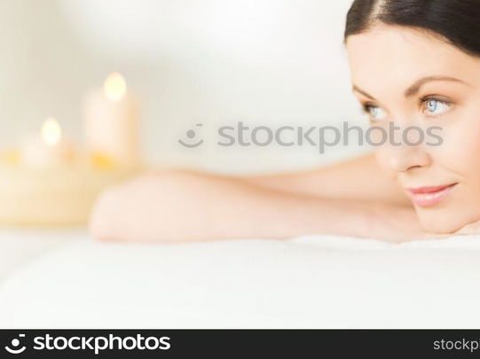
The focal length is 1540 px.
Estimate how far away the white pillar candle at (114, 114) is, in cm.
165.2
